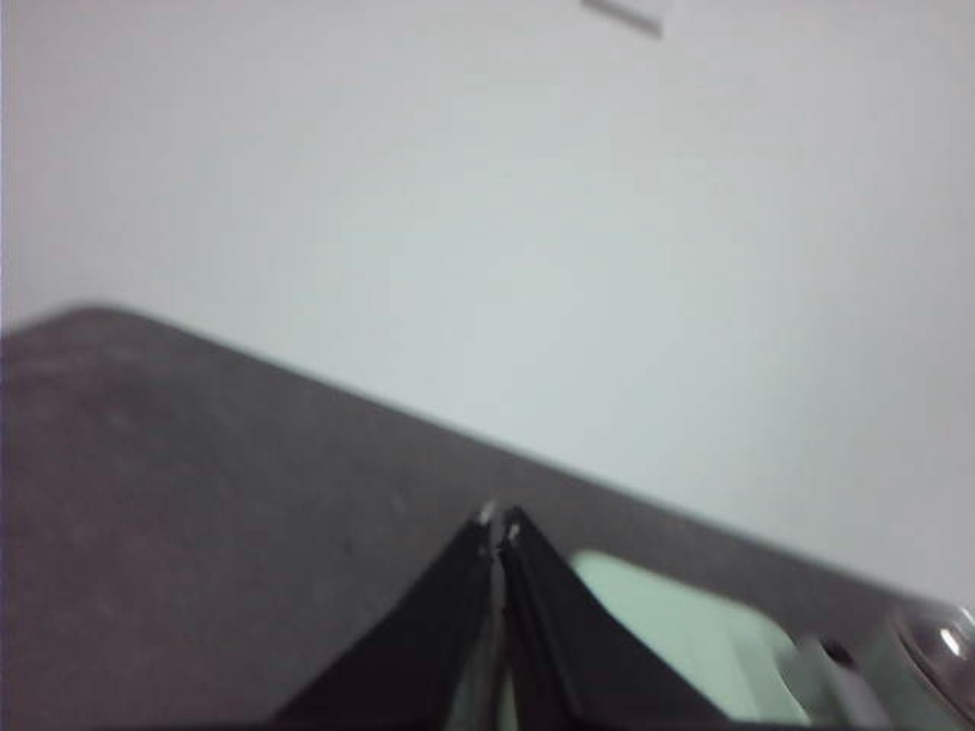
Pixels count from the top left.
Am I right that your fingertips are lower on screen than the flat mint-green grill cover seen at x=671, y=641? No
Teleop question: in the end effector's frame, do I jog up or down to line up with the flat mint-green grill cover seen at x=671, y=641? Down
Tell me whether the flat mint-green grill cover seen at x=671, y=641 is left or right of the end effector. Right
